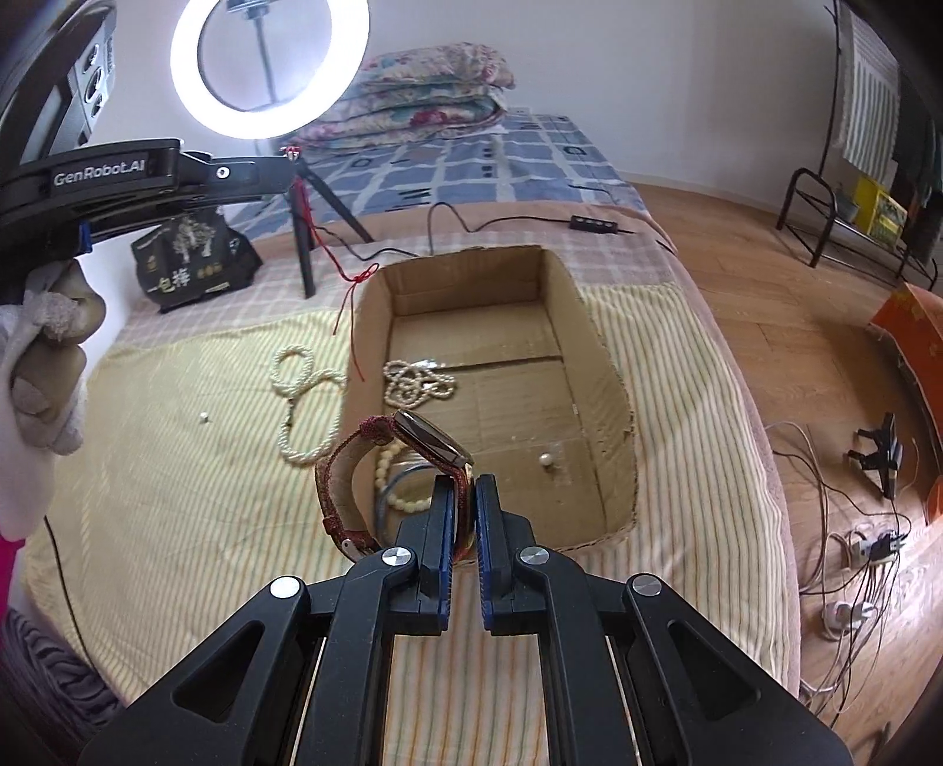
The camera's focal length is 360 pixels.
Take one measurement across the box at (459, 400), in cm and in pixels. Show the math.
True size ≈ 18.3 cm
Endpoints: (342, 406), (626, 393)
Size in pixels = sqrt((626 - 342)^2 + (406 - 393)^2) = 284 px
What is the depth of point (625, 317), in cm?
32.8
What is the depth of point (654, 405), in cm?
26.8
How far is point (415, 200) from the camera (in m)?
0.603
